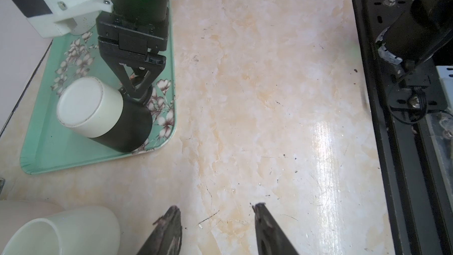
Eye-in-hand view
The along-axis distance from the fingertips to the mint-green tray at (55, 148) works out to 0.207 meters.
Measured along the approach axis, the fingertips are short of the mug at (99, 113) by 0.132 meters.
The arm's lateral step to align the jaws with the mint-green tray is 0.302 meters left.
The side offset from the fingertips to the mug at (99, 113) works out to 0.143 meters left.
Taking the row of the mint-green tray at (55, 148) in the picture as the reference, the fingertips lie below it.
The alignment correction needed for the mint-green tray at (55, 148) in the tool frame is 0.302 meters left and 0.103 meters down.
